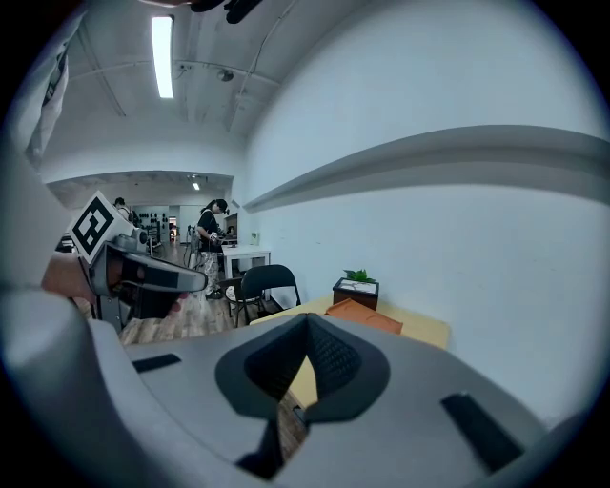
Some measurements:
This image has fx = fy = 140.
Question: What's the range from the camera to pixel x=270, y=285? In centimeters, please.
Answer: About 111.9 cm

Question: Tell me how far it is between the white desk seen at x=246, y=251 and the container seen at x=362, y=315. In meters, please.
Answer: About 1.871 m

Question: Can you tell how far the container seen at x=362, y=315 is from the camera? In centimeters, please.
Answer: About 48.7 cm

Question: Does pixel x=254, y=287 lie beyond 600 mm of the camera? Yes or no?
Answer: Yes

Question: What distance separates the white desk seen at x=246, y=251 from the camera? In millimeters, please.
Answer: About 1995 mm

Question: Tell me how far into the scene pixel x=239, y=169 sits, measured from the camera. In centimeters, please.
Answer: About 287.4 cm

